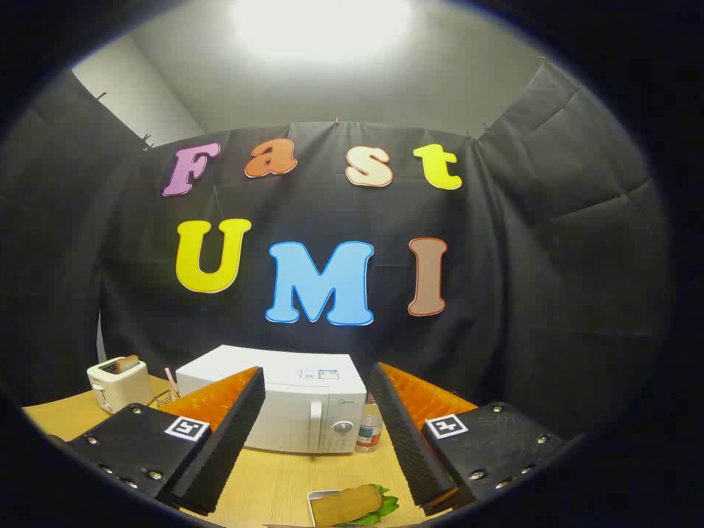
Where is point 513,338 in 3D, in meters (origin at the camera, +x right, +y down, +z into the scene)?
(0.580, 0.284, 0.665)

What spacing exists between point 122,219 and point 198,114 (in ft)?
6.20

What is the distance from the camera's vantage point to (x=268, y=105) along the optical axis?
1694mm

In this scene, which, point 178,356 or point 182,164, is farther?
point 182,164

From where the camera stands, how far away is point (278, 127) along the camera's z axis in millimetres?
929

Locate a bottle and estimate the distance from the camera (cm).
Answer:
(369, 428), 39.6 cm

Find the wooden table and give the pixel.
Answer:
[276,485]

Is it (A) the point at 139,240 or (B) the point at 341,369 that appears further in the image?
(A) the point at 139,240

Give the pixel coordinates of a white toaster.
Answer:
(117,384)

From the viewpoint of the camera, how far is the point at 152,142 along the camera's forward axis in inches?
35.62

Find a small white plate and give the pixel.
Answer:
[314,510]

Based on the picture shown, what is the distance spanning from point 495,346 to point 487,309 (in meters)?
0.16

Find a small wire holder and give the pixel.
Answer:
[163, 399]

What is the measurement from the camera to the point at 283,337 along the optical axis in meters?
0.71

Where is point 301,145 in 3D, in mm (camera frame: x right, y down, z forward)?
(-197, -579, 888)

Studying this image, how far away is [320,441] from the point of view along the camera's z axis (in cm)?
36.9

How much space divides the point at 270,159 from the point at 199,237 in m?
0.47

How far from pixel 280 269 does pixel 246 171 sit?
507 mm

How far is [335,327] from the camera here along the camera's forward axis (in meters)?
0.72

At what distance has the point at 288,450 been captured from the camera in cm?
36.7

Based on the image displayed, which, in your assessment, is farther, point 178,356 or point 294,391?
point 178,356

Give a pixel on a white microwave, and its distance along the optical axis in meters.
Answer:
(291, 407), 0.377 meters

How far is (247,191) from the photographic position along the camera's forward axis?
824 mm
